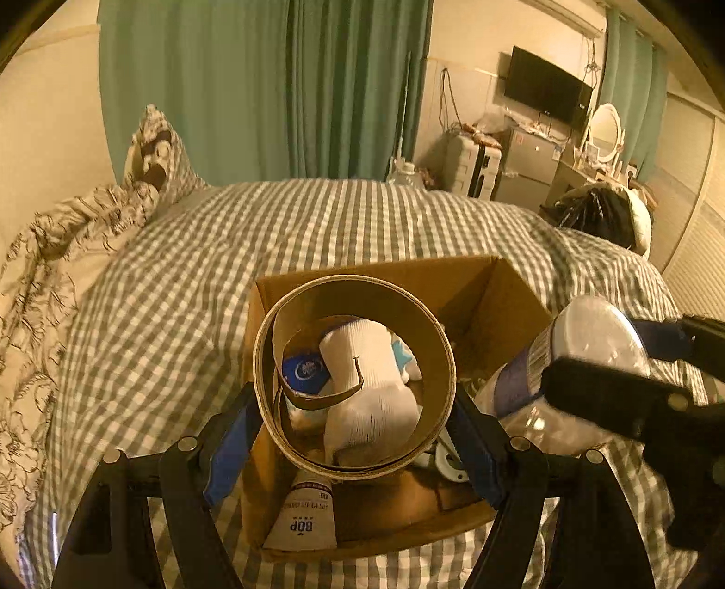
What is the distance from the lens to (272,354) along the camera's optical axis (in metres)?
0.113

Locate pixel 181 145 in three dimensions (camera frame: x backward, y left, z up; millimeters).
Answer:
(-406, 337, 290)

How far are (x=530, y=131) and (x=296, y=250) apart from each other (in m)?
1.832

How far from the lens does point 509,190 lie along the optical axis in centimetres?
161.4

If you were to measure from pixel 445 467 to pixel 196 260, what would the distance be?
371 millimetres

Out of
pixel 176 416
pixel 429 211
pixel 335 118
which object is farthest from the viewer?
pixel 335 118

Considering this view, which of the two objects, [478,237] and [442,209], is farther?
[442,209]

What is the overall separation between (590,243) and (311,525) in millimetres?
597

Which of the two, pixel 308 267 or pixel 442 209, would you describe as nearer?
pixel 308 267

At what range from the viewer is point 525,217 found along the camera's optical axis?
0.487 metres

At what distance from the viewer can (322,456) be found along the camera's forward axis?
194mm

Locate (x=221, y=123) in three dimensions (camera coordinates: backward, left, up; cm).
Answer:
(-91.7, 56.9, 72.2)

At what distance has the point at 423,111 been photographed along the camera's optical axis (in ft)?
5.586

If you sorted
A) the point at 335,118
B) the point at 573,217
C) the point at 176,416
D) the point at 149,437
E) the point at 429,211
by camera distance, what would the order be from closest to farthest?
the point at 149,437
the point at 176,416
the point at 429,211
the point at 573,217
the point at 335,118

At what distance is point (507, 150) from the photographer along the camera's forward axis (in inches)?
57.70

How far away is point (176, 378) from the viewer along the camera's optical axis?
0.698ft

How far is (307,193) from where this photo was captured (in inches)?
19.11

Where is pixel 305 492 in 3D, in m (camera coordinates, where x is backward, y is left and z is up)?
(-0.132, 0.032, -0.113)

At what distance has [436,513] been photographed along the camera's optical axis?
0.557ft

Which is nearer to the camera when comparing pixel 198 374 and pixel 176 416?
pixel 176 416

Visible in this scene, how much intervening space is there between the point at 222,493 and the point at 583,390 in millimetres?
111

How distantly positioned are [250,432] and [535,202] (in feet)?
6.891

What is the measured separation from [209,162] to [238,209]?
733 mm
